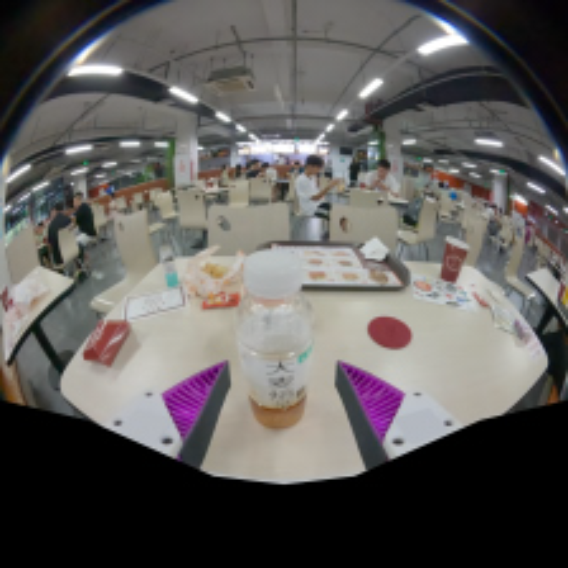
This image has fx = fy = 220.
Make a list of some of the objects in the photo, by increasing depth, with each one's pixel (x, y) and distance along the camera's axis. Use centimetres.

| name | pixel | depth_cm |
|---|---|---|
| clear plastic bottle | [272, 318] | 15.2 |
| red food box | [110, 335] | 29.7 |
| dark red coaster | [389, 333] | 37.2 |
| crumpled food wrapper | [196, 280] | 46.4 |
| red sauce packet | [219, 300] | 47.1 |
| red paper cup | [455, 249] | 49.1 |
| clear plastic bottle | [168, 259] | 50.5 |
| white crumpled napkin | [376, 249] | 66.5 |
| beige chair | [348, 224] | 87.7 |
| beige chair | [232, 229] | 89.4 |
| beige chair | [130, 232] | 108.2 |
| beige chair | [358, 199] | 175.4 |
| beige chair | [424, 232] | 178.9 |
| beige chair | [191, 204] | 205.4 |
| beige chair | [237, 196] | 347.0 |
| beige chair | [259, 188] | 365.5 |

